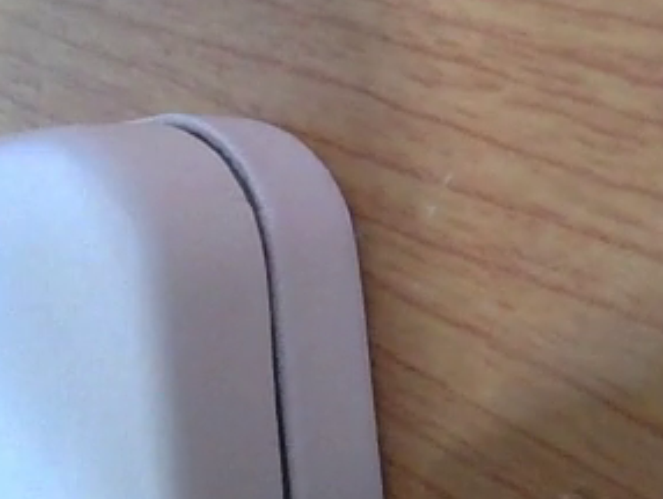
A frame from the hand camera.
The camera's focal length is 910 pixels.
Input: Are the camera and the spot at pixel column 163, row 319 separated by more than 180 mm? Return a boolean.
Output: False
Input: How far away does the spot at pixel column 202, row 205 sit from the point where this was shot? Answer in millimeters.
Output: 83
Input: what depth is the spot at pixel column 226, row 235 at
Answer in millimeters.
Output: 83
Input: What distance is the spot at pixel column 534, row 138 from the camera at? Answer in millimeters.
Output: 84
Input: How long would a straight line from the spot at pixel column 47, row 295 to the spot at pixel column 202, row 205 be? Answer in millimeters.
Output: 16
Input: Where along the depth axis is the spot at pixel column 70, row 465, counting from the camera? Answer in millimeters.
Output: 84
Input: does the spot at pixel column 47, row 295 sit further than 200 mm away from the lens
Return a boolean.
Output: False
